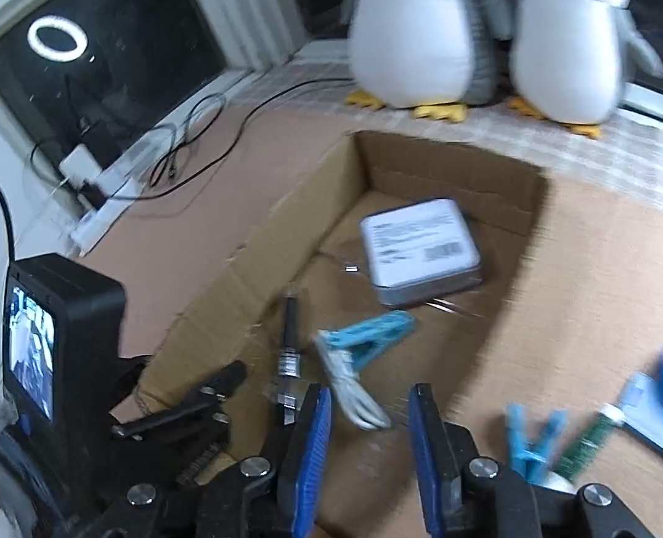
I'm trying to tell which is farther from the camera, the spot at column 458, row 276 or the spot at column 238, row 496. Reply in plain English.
Of the spot at column 458, row 276 and the spot at column 238, row 496, the one with the larger depth is the spot at column 458, row 276.
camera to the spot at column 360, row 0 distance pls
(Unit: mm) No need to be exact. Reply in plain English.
Along the camera's viewing axis, the spot at column 360, row 0 is 353 millimeters out.
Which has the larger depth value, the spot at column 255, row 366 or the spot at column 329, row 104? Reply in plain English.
Checking the spot at column 255, row 366 against the spot at column 329, row 104, the farther from the camera turns out to be the spot at column 329, row 104.
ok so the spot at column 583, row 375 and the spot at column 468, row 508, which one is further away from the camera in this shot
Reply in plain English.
Of the pair the spot at column 583, row 375 and the spot at column 468, row 508, the one farther out is the spot at column 583, row 375.
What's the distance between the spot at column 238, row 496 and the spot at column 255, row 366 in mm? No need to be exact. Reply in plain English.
The segment joining the spot at column 238, row 496 and the spot at column 255, row 366 has a length of 200 millimeters.
